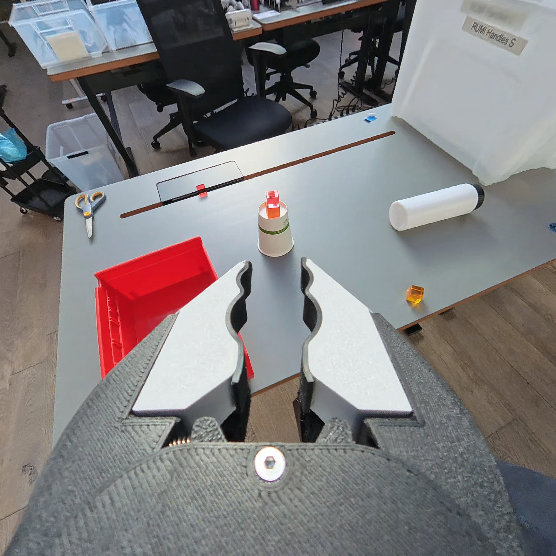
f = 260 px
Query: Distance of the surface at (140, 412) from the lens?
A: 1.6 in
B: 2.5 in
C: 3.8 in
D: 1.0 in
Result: B
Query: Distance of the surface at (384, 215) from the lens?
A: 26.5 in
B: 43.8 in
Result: A
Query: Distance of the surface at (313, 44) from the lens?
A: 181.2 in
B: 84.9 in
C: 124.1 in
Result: B
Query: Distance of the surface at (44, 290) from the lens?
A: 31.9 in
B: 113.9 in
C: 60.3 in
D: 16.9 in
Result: C
